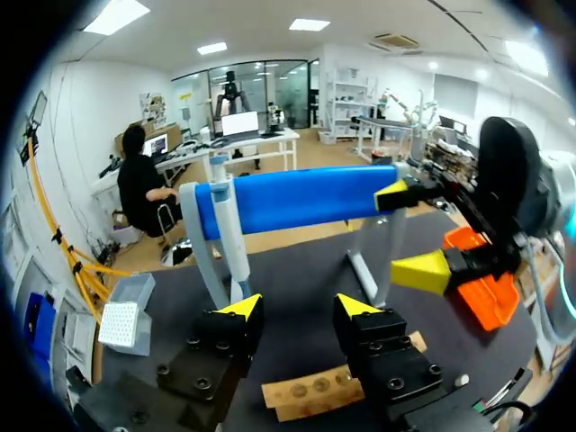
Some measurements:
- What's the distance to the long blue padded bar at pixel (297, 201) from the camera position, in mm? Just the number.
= 223
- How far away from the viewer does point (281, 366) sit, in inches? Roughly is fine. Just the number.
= 10
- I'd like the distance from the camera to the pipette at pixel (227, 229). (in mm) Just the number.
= 189
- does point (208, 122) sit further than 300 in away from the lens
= no
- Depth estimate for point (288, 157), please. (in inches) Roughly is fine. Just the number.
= 130
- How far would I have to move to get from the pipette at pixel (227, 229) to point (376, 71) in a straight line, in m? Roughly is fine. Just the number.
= 5.36
